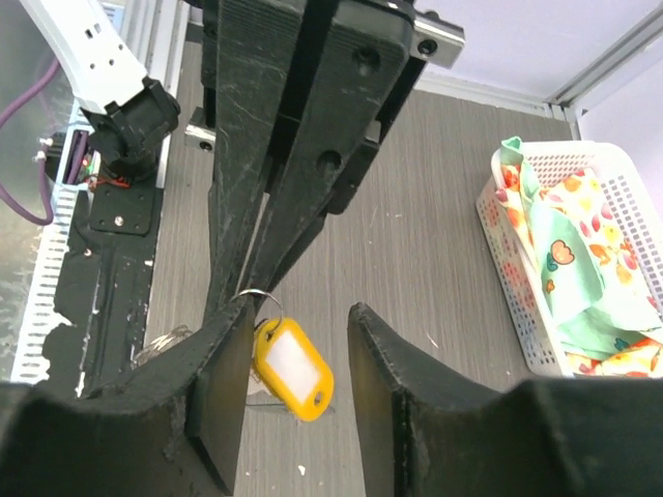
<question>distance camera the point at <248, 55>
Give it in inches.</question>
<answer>4.9 in.</answer>
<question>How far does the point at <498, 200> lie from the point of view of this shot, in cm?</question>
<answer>58.8 cm.</answer>
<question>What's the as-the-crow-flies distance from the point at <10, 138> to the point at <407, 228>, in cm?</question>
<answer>53.8 cm.</answer>
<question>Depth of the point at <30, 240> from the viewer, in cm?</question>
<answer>49.7 cm.</answer>
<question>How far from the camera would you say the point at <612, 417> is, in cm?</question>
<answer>3.4 cm.</answer>
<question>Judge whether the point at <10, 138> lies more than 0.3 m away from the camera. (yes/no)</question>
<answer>Yes.</answer>
